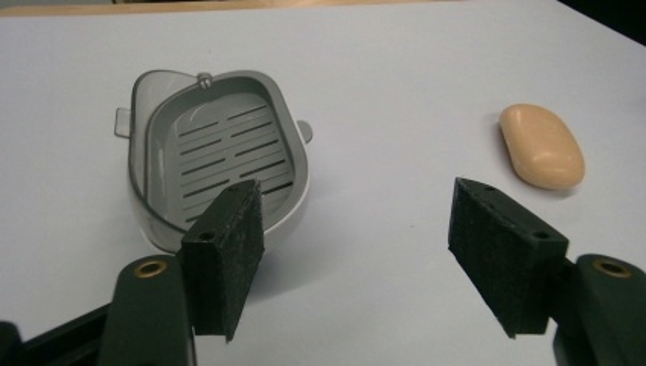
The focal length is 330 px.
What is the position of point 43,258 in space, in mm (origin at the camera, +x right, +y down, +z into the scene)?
(-147, 40, 173)

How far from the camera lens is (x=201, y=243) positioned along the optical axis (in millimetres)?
69

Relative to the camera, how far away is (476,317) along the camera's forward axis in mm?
181

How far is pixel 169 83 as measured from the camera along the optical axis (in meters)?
0.204

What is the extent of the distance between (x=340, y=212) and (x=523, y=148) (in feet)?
0.511

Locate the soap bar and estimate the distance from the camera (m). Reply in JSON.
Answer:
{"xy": [541, 145], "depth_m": 0.253}

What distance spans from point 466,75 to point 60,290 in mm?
384

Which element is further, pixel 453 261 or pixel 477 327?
pixel 453 261

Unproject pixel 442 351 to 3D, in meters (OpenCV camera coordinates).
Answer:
(0.061, 0.086, 0.167)

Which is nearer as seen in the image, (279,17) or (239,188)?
(239,188)

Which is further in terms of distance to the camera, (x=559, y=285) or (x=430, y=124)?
(x=430, y=124)

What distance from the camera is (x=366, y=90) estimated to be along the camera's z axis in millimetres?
311

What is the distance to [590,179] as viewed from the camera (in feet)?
0.883

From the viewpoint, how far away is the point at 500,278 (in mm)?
79

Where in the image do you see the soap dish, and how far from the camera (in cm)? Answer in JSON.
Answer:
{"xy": [217, 162], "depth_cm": 18.8}

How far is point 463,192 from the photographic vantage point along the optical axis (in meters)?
0.094

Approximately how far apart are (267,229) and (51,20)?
35.3 centimetres

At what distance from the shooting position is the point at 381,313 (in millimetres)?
176

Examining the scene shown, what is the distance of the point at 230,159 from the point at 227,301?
0.409ft
